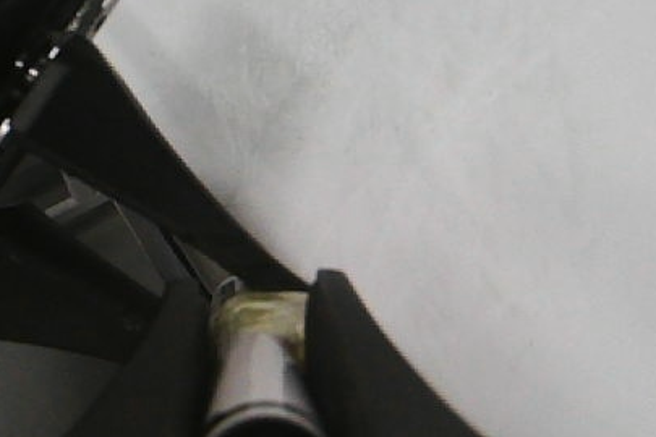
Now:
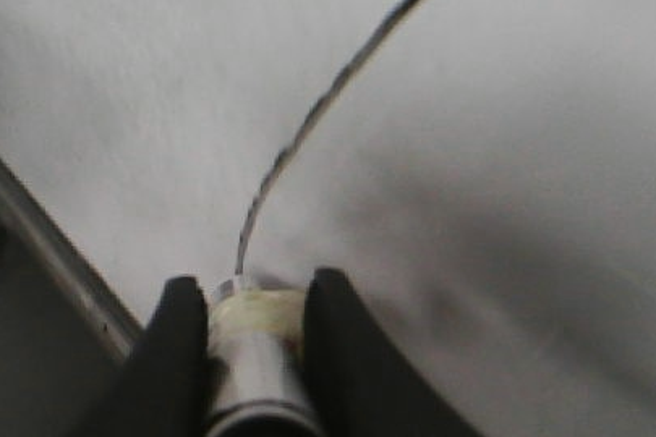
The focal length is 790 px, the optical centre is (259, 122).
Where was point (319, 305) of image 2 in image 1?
on the gripper
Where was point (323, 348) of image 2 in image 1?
on the gripper
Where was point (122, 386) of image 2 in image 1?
on the gripper
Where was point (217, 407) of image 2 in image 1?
on the gripper
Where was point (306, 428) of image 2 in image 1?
on the gripper
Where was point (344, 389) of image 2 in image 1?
on the gripper
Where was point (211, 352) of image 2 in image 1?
on the gripper
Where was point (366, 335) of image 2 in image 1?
on the gripper
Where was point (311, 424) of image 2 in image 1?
on the gripper
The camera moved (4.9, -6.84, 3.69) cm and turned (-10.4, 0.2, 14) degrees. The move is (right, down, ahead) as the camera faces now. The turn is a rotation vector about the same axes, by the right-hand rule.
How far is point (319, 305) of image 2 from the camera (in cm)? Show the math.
Same point in image 1: it moves with the camera, so can't triangulate
Depth ~ 10.2 cm
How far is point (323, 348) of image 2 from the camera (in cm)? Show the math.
Same point in image 1: it moves with the camera, so can't triangulate
Depth ~ 9.2 cm
